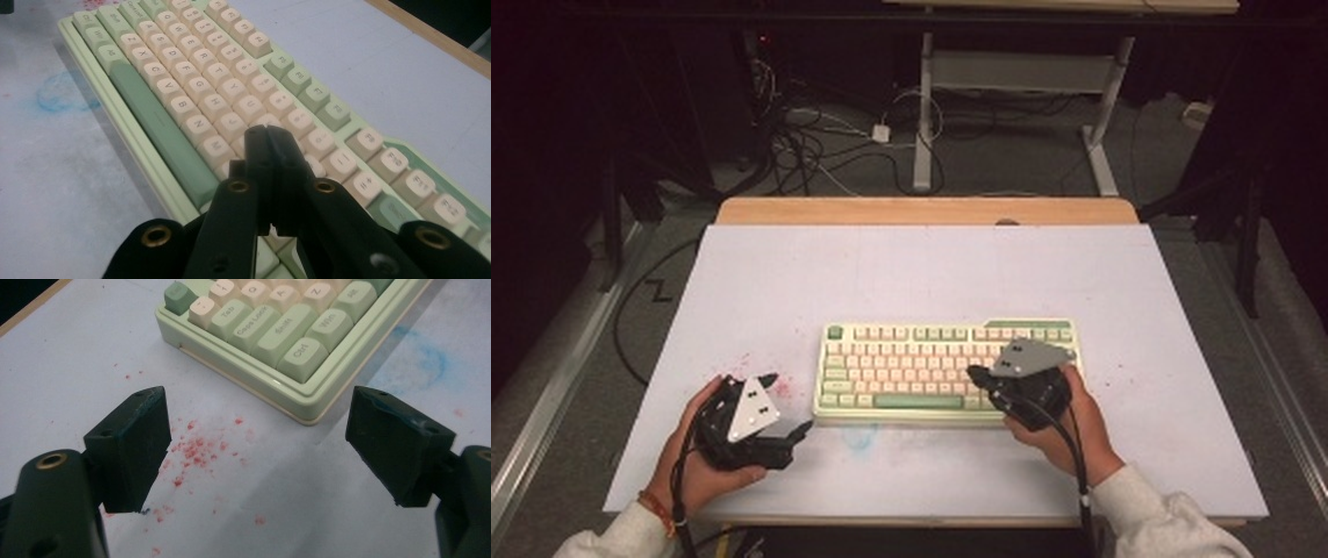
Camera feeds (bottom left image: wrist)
What's the camera depth reading for the keyboard @ 278,331? Round it. Reply in plain English. 14 cm from the camera.
In this picture, how far from the camera is the spot at 8,354? Round it. Reply in plain English. I'd estimate 28 cm.
How far away does the spot at 212,322 sit from the point where this was shot? Round it. Reply in plain English. That's 15 cm.
Which one is deeper in the image, the spot at 354,540 or the spot at 156,490? Reply in plain English. Probably the spot at 156,490.
distance the spot at 193,350 and the keyboard @ 278,331
Round it. Reply in plain English. That's roughly 7 cm.
Depth reading at the spot at 153,335? Round it. Reply in plain English. That's 22 cm.
For the log: distance between the spot at 153,335 and the spot at 8,354? Round it. Reply in plain English. Approximately 19 cm.
